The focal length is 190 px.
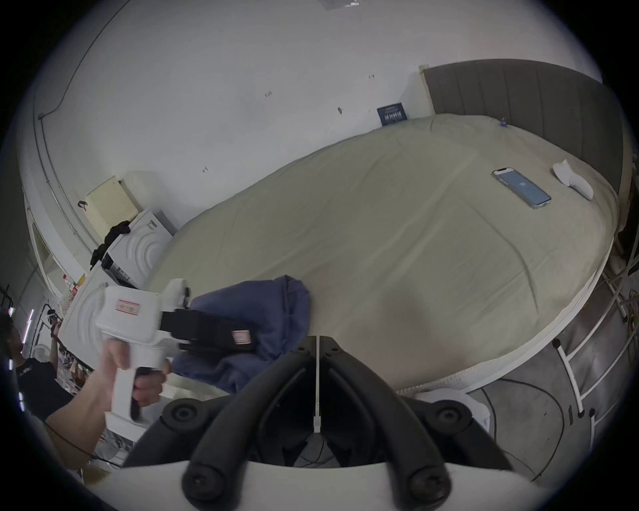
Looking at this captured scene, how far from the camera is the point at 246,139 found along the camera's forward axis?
3.229 feet

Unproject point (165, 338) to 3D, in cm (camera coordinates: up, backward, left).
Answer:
(-9.1, -15.2, 17.1)

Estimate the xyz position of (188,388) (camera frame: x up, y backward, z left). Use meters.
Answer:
(-0.245, -0.237, 0.242)

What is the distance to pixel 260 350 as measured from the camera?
0.655 feet

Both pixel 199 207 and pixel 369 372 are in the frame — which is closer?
pixel 369 372

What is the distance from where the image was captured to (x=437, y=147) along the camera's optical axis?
17.01 inches

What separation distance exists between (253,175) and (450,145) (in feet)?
3.71

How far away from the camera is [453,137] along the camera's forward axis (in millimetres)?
438

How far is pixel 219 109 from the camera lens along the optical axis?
82.8cm

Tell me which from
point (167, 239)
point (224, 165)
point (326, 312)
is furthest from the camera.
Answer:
point (167, 239)

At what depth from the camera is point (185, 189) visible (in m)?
1.15

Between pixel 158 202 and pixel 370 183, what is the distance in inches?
66.40

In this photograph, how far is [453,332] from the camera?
0.506 feet

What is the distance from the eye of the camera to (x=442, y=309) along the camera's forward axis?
0.578 ft

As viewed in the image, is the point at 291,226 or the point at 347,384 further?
the point at 291,226

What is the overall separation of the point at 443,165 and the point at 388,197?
18.9cm

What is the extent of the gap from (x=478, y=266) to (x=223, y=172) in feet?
4.56

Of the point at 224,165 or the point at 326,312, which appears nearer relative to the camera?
the point at 326,312

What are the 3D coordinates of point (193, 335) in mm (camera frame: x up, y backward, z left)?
(-80, -153, 127)

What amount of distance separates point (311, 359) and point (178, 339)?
6.54 inches

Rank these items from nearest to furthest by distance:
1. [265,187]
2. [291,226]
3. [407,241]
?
[407,241]
[291,226]
[265,187]

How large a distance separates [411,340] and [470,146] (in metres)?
0.56

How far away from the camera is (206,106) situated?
79.4 cm
